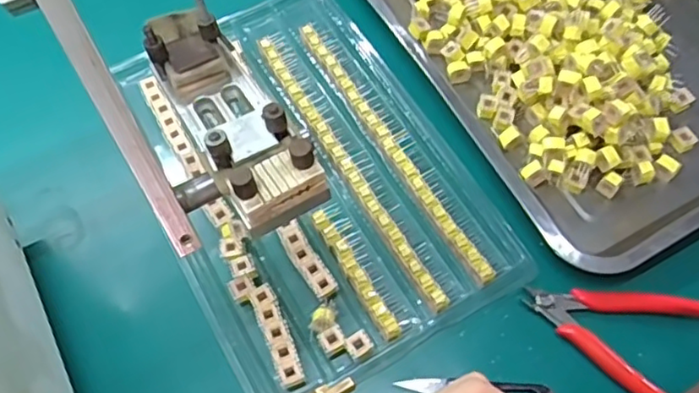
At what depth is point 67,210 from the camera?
469mm

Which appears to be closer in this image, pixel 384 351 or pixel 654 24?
pixel 384 351

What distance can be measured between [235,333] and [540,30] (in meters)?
0.320

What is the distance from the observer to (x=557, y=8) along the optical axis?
1.592ft

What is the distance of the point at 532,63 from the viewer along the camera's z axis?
45.5cm

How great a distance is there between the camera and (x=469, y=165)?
0.463m

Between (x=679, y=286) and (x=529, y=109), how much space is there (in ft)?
0.550

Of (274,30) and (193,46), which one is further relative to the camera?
(274,30)

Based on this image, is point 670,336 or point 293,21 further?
point 293,21

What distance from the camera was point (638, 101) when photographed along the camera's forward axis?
451mm

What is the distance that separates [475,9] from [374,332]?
0.892 feet

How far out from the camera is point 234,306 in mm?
419

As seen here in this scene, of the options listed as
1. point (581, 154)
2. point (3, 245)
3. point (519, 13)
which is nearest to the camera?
point (3, 245)

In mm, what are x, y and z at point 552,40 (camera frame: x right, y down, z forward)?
(159, -121, 476)

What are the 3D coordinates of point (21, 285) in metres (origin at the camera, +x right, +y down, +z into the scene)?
(-0.200, 0.054, 0.384)

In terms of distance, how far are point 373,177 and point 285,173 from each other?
0.666 feet

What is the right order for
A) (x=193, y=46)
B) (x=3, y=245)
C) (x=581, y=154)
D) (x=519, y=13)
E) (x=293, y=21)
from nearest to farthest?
(x=193, y=46)
(x=3, y=245)
(x=581, y=154)
(x=519, y=13)
(x=293, y=21)

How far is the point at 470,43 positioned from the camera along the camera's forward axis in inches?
19.75

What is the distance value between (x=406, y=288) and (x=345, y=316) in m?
0.047

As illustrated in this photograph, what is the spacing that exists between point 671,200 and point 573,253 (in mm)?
102

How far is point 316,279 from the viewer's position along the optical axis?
1.367 ft

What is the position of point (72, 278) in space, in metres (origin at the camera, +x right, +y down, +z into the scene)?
(-0.197, 0.058, 0.446)

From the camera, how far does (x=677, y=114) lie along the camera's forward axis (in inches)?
19.18
